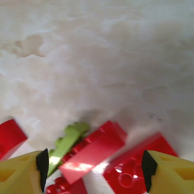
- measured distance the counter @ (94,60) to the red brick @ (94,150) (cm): 9
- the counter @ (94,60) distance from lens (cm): 17
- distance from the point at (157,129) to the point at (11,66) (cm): 18
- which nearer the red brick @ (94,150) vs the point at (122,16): red brick @ (94,150)
